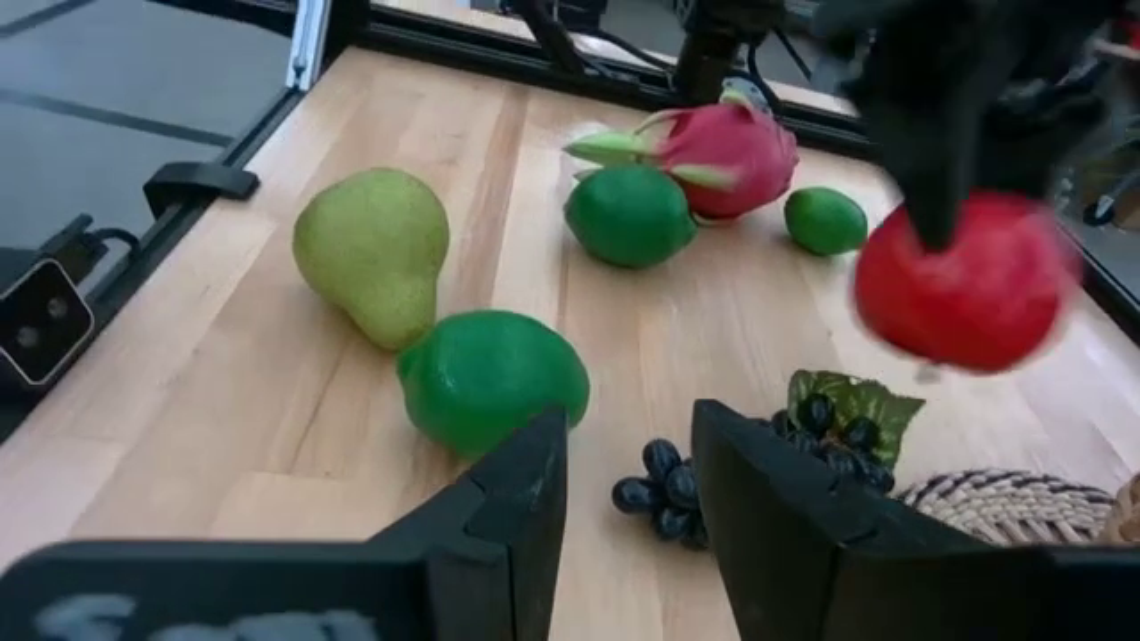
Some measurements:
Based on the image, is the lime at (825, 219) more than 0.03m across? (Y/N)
Y.

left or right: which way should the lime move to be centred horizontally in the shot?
left

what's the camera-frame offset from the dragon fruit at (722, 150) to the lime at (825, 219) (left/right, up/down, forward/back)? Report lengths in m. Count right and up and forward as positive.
0.086, -0.046, 0.024

